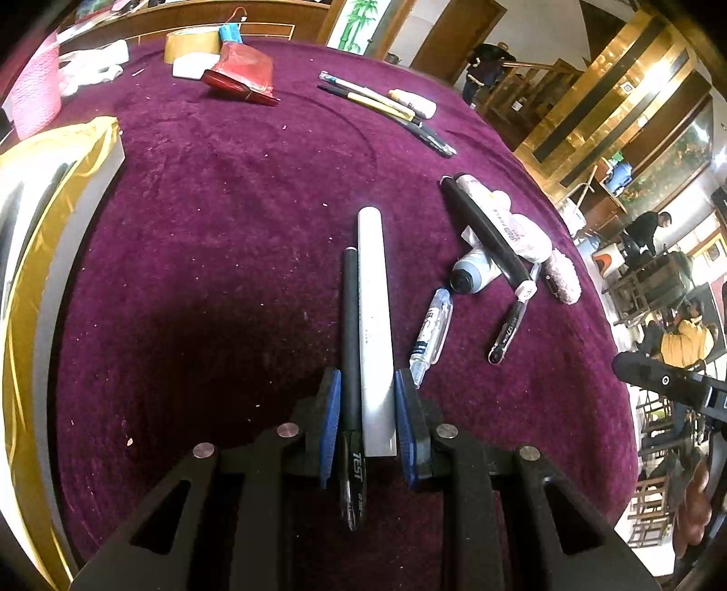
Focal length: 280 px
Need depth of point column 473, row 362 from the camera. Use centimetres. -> 16.5 centimetres, roughly.
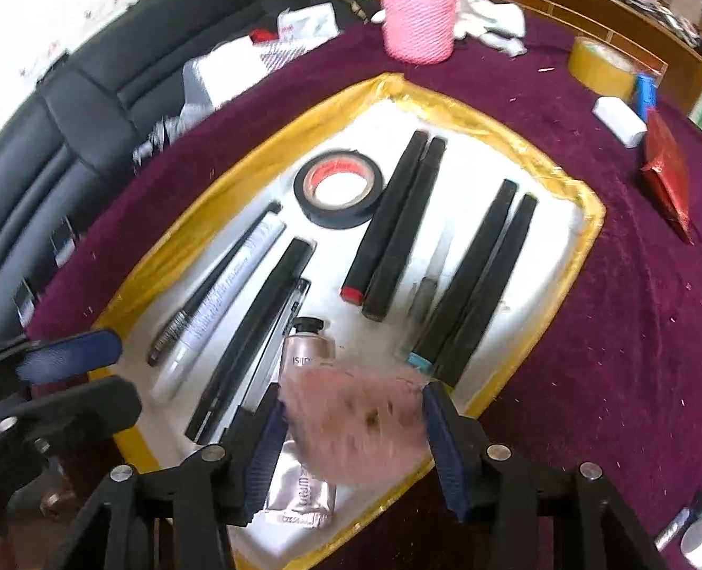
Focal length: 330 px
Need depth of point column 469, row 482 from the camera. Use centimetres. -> 6.3 centimetres, roughly.
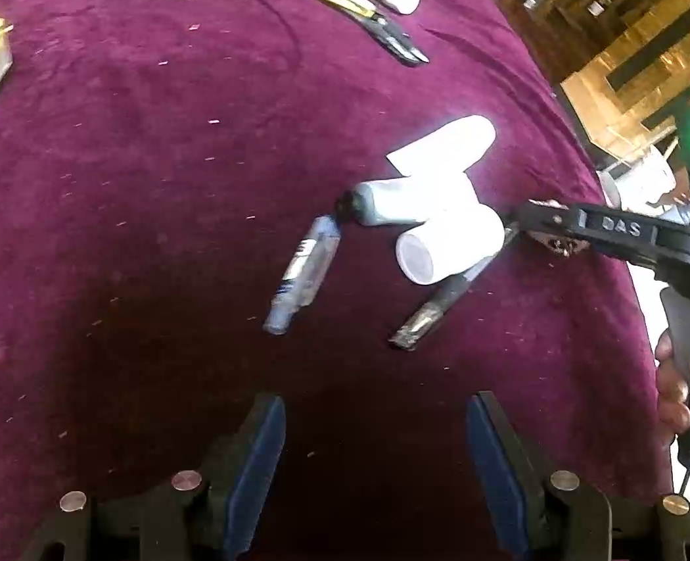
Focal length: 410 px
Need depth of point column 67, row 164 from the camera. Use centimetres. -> 17.2 centimetres, roughly.
